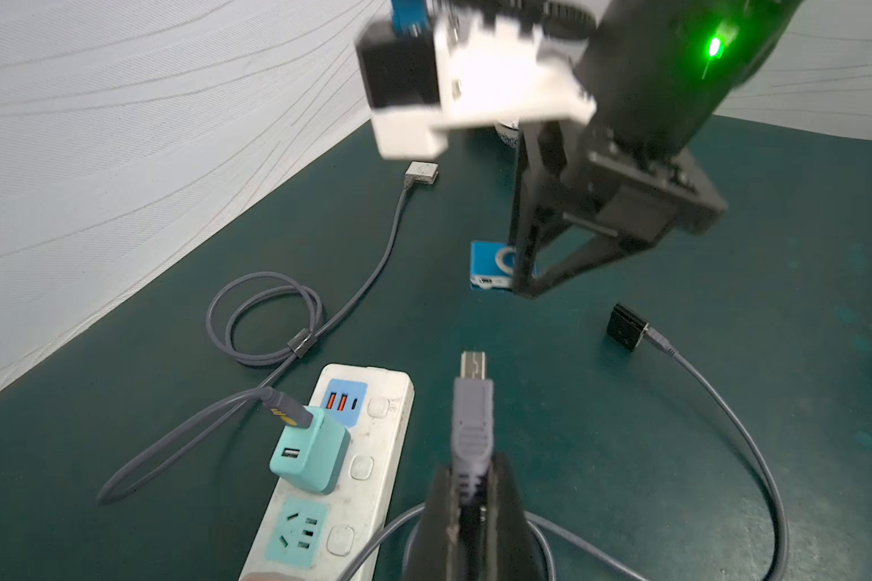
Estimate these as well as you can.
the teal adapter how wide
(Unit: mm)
Around 44 millimetres across.

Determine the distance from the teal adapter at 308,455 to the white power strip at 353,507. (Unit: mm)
Around 52 millimetres, point to point.

